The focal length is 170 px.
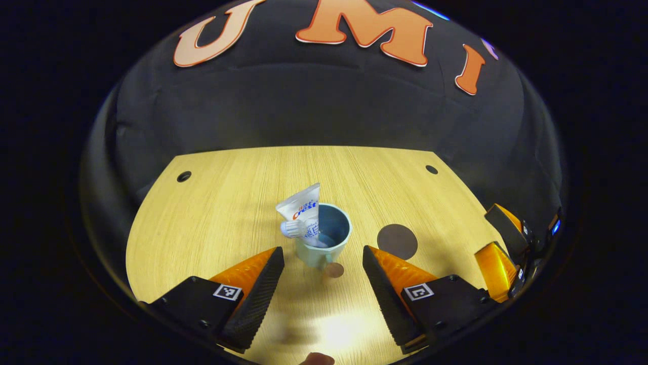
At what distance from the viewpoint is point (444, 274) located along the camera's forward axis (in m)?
0.202

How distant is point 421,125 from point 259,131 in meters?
0.591

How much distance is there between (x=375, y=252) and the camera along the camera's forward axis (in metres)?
0.127

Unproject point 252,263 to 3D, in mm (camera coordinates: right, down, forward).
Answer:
(-56, 71, 107)

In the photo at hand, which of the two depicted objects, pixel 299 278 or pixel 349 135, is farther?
pixel 349 135

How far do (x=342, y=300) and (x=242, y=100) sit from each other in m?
0.573

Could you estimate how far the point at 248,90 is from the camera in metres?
0.346

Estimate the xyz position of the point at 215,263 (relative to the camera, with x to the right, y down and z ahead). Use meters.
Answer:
(-0.179, 0.148, 0.195)

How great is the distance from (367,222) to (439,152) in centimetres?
53.3

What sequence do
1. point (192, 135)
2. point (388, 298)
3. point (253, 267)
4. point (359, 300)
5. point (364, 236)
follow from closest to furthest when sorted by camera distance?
point (388, 298) < point (253, 267) < point (359, 300) < point (364, 236) < point (192, 135)

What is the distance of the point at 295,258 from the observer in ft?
0.769

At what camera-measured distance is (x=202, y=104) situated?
1.087 ft

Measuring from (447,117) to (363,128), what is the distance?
1.131 feet

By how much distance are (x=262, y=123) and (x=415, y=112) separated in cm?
53.9

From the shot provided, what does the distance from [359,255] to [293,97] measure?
467 mm

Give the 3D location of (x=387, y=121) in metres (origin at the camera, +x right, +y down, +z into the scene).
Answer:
(0.228, -0.259, 0.504)

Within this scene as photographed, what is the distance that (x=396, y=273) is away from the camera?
92mm

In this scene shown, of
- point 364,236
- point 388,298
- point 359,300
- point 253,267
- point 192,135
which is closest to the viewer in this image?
point 388,298

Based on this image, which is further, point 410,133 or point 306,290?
point 410,133

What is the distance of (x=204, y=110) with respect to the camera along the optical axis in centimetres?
35.0

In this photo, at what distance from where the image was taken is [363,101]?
0.430 m

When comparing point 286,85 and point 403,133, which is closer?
point 286,85

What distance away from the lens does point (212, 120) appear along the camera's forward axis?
39.1 centimetres
